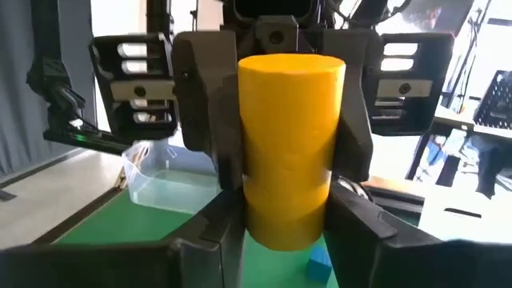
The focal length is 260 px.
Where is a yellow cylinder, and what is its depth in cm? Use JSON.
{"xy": [290, 83], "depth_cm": 6.4}
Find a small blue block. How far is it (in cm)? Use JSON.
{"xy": [318, 268], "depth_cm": 32.5}
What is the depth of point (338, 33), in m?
0.110
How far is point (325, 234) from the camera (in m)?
0.095
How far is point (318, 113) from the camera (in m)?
0.068
